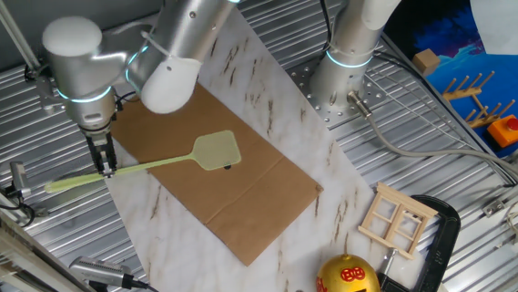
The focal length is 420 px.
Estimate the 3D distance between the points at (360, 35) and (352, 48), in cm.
4.6
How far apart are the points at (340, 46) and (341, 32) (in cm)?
4.2
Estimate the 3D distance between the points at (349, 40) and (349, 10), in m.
0.076
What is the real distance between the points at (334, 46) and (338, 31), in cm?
4.4
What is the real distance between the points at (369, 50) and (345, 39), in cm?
7.5
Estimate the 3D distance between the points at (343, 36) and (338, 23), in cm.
3.3
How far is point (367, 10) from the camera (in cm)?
90.3
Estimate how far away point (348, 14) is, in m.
0.961
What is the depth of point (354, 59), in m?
1.054
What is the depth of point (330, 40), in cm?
106.0
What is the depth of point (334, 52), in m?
1.063
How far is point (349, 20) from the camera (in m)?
0.968
